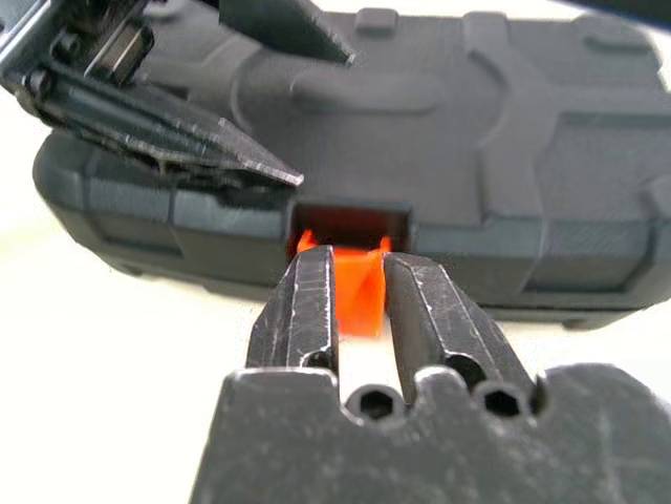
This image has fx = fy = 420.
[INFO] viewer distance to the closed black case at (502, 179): 13.1 cm
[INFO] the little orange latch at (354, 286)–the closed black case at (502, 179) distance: 5.9 cm
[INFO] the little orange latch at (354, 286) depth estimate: 11.8 cm
